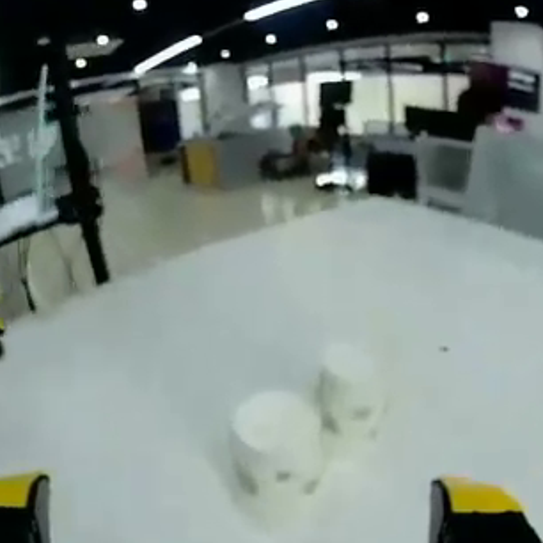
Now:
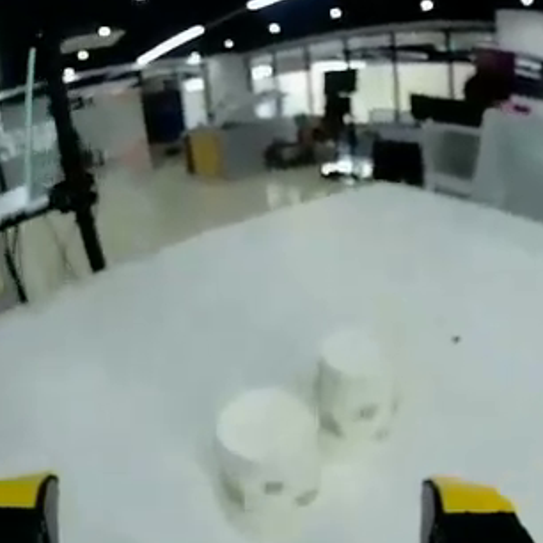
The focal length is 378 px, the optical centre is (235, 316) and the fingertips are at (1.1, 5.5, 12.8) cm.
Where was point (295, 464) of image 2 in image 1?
[302, 456]
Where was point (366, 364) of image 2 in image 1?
[362, 370]
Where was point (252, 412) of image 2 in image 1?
[269, 413]
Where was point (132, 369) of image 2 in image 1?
[143, 376]
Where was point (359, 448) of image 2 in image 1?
[354, 445]
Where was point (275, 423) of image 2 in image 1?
[287, 423]
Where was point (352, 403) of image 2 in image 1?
[348, 405]
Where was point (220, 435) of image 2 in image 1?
[237, 431]
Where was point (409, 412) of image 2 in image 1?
[399, 414]
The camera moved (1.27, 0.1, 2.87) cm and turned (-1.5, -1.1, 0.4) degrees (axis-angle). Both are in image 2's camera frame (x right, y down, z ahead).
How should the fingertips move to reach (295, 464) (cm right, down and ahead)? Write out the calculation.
Same point in image 1: (302, 456)
Lens distortion: small
With the camera's turn undone = (302, 456) rotated by (1.5, 1.1, -0.4) degrees = (310, 445)
Shift in y = 445 - 464 = -19 px
Pixels from centre = 445 - 316 = 129 px
Depth = (focal length * move down - pixels from centre * move ahead) / shift = (378 * 0.1 - 129 * 2.87) / (-19) = (37.8 - 370.23) / (-19) = -332.43 / (-19) = 17.5 cm
Right of the camera: about 3.0 cm
Down from the camera: about 7.3 cm
From the fingertips = (right, down, depth) - fingertips = (3.0, 7.3, 17.5) - (1.1, 5.5, 12.8) = (1.9, 1.8, 4.7) cm
Between the fingers? no
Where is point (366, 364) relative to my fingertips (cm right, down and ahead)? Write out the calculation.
Same point in image 1: (362, 370)
Lens distortion: small
With the camera's turn undone = (362, 370) rotated by (1.5, 1.1, -0.4) degrees = (370, 359)
Shift in y = 359 - 364 = -5 px, too small to triangulate
Depth: about 21.8 cm
Right of the camera: about 7.9 cm
Down from the camera: about 2.9 cm
From the fingertips = (right, down, depth) - fingertips = (7.9, 2.9, 21.8) - (1.1, 5.5, 12.8) = (6.8, -2.6, 9.0) cm
Between the fingers? no
